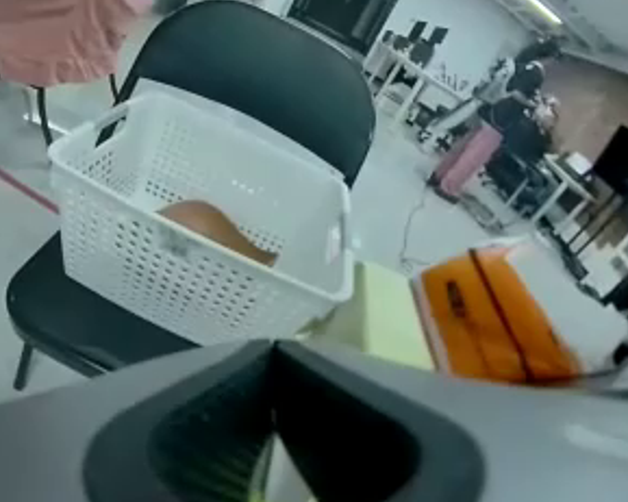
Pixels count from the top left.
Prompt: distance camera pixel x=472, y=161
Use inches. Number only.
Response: 98.9

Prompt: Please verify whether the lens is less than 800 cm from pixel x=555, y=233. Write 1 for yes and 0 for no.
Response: 1

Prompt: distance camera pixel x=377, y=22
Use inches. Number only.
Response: 194.1

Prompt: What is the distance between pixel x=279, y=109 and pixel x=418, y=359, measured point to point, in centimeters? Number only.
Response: 52.1

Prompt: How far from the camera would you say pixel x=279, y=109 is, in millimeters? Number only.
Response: 517

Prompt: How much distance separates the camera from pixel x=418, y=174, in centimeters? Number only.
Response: 282.2

